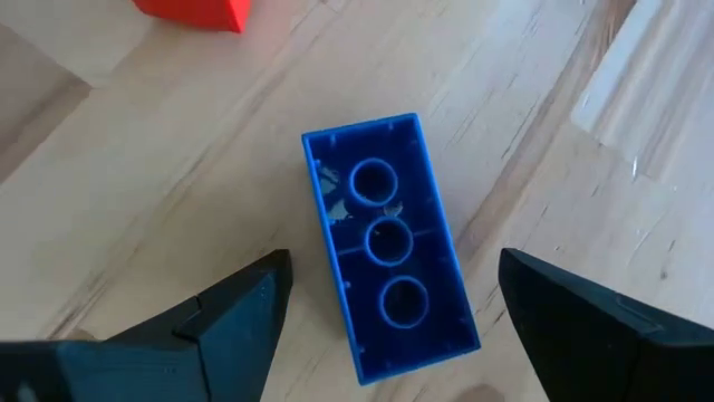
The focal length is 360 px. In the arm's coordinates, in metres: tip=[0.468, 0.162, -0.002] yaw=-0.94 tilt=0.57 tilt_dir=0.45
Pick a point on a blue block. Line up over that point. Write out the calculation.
Blue block: at (389, 257)
Spot straight below the gripper: (399, 264)
Error right in the picture ~ -0.007 m
Error up in the picture ~ 0.001 m
Picture right, in the arm's axes = (cos(yaw), sin(yaw)) = (cos(-0.94), sin(-0.94)) = (0.590, -0.808)
Picture up, in the arm's axes = (-sin(yaw), cos(yaw)) = (0.808, 0.590)
Move = error right * picture right + error up * picture up = -0.007 * (0.590, -0.808) + 0.001 * (0.808, 0.590) = (-0.003, 0.006) m
New position = tip + move = (0.468, 0.162) + (-0.003, 0.006) = (0.465, 0.168) m
Length of the move = sqrt((-0.003)**2 + 0.006**2) = 0.007 m
Lined up before the move (within 0.02 m)? 0.007 < 0.02, so yes
